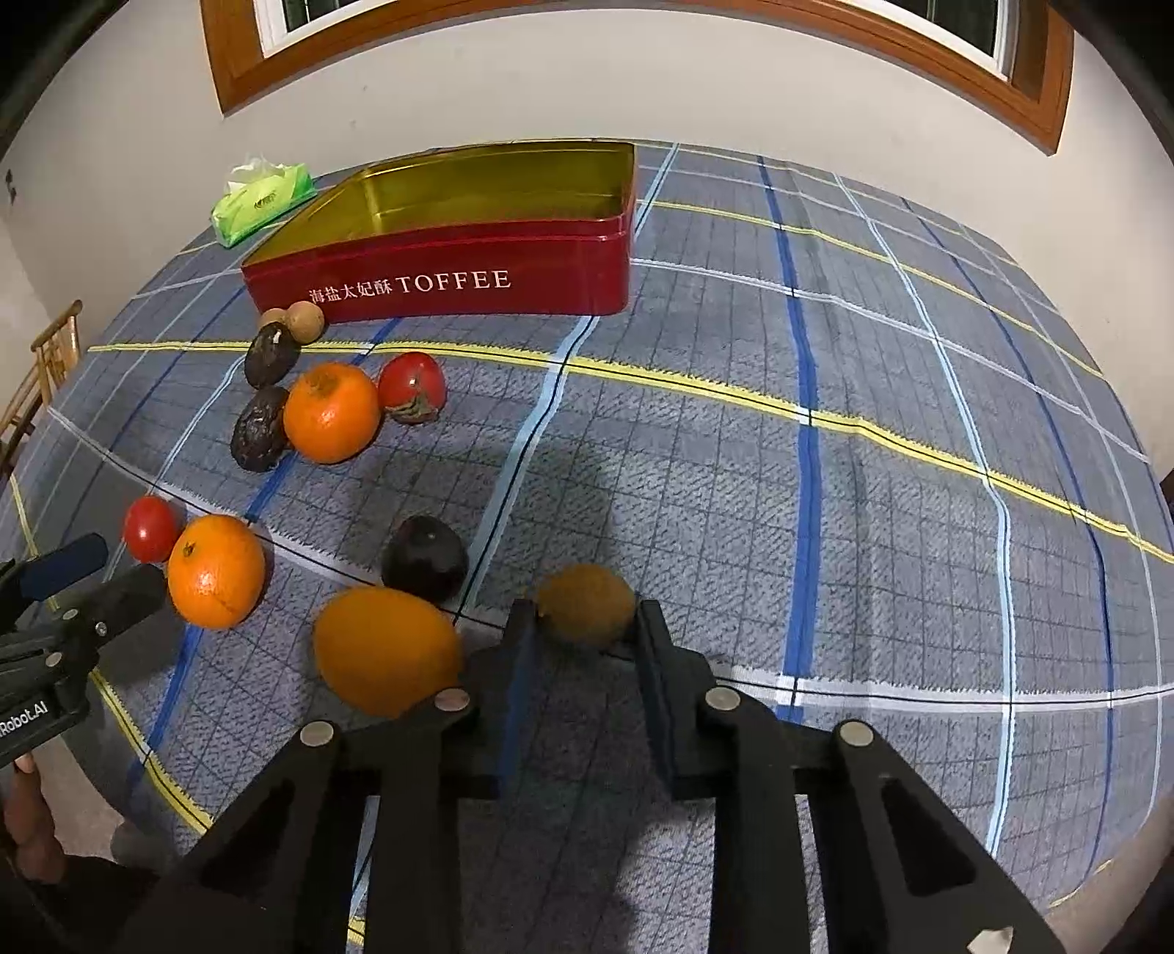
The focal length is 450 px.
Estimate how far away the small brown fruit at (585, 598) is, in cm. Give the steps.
Real span ~ 2.2 cm
Endpoints: (571, 645), (597, 563)
Span in the image = sqrt((597 - 571)**2 + (645 - 563)**2) = 86 px
Distance from the camera = focal length * real span / span in the image = 450 * 2.2 / 86 = 11.5 cm
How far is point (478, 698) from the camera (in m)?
0.079
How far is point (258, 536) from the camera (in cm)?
14.7
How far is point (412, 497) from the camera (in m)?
0.155
